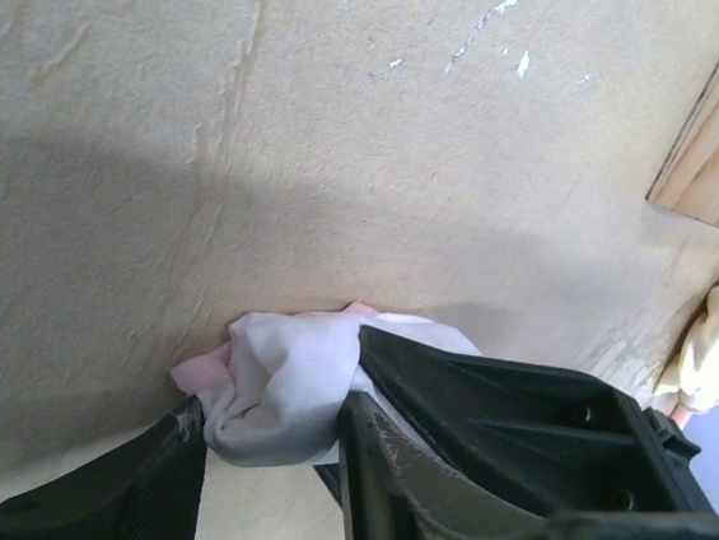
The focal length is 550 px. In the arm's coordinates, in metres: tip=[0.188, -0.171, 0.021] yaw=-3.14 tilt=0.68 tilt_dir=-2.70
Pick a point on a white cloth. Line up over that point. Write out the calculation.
White cloth: pixel (281, 389)
Spot straight below the gripper: (284, 403)
Offset right in the image ≈ -0.005 m
Offset up in the image ≈ 0.011 m
Image right, in the arm's axes = (cos(yaw), sin(yaw)) = (cos(-3.14), sin(-3.14)) = (-1.000, -0.002)
Image up, in the arm's axes = (-sin(yaw), cos(yaw)) = (0.002, -1.000)
Move = offset right * image right + offset up * image up = -0.005 * (-1.000, -0.002) + 0.011 * (0.002, -1.000) = (0.005, -0.011) m
Goal = tip + move = (0.188, -0.171) + (0.005, -0.011) = (0.193, -0.182) m
Length of the move = sqrt(0.005^2 + (-0.011)^2) = 0.012 m
Already lined up (within 0.02 m)? 0.012 < 0.02, so yes
